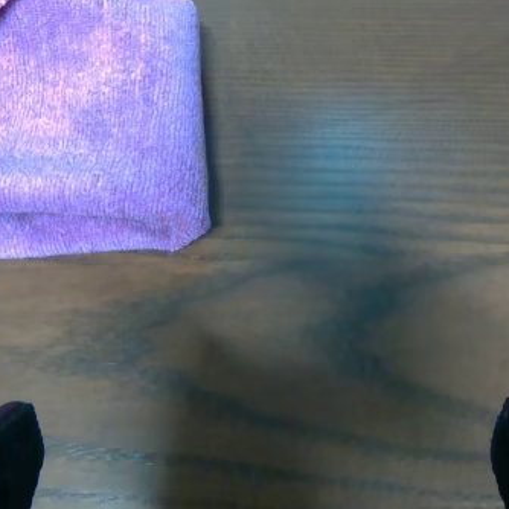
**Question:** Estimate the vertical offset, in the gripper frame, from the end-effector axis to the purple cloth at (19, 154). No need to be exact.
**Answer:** Just 19 mm up.

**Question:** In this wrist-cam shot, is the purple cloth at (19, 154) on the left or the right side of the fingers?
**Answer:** The answer is left.

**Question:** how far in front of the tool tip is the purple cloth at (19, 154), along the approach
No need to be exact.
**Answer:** The purple cloth at (19, 154) is 122 mm ahead.

